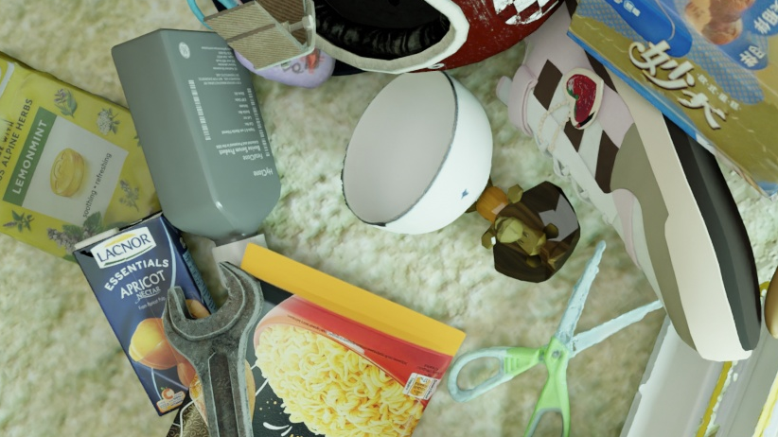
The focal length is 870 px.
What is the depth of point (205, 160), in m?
0.573
